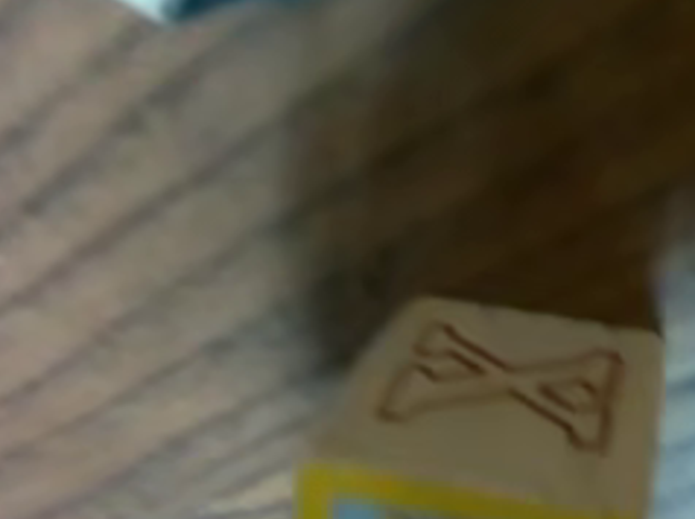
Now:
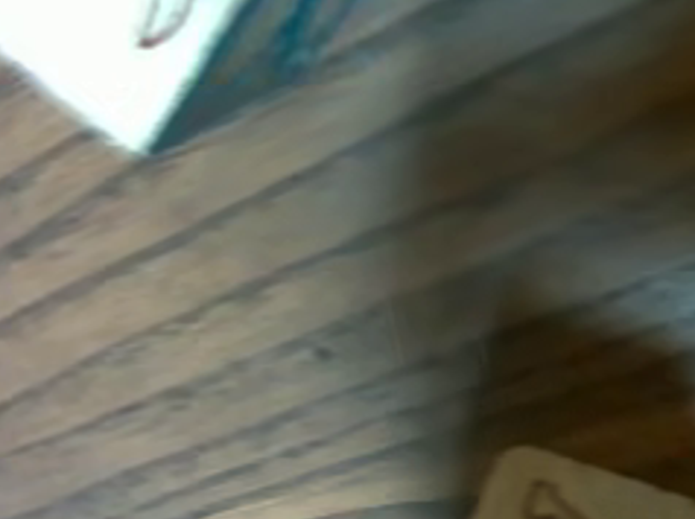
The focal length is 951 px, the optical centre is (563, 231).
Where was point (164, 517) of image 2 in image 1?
[217, 487]
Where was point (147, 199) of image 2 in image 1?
[168, 132]
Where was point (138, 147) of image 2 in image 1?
[155, 9]
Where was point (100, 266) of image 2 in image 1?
[123, 214]
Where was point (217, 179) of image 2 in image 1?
[240, 99]
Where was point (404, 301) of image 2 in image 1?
[453, 213]
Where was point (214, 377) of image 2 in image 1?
[255, 324]
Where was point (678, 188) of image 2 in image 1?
out of view
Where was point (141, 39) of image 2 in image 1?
out of view
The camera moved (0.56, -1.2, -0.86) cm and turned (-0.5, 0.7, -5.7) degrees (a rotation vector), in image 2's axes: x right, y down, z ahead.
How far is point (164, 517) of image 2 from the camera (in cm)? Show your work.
Same point in image 1: (217, 487)
Lens distortion: small
With the camera's turn undone = (217, 487) rotated by (0.5, -0.7, 5.7) degrees = (181, 443)
Parallax in y = 443 - 517 = -74 px
Pixels from centre = 443 - 231 = 212 px
Depth = (focal length · move down - pixels from centre · move ahead) / parallax = (951 · (-1.2) - 212 · (-0.86)) / (-74) = (-1141.2 - (-182.32)) / (-74) = -958.88 / (-74) = 13.0 cm
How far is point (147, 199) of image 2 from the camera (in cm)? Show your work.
Same point in image 1: (168, 132)
Lens distortion: small
With the camera's turn undone = (168, 132) rotated by (0.5, -0.7, 5.7) degrees = (166, 84)
Parallax in y = 84 - 199 = -115 px
Pixels from centre = 84 - 231 = -147 px
Depth = (focal length · move down - pixels from centre · move ahead) / parallax = (951 · (-1.2) - (-147) · (-0.86)) / (-115) = (-1141.2 - 126.42) / (-115) = -1267.62 / (-115) = 11.0 cm
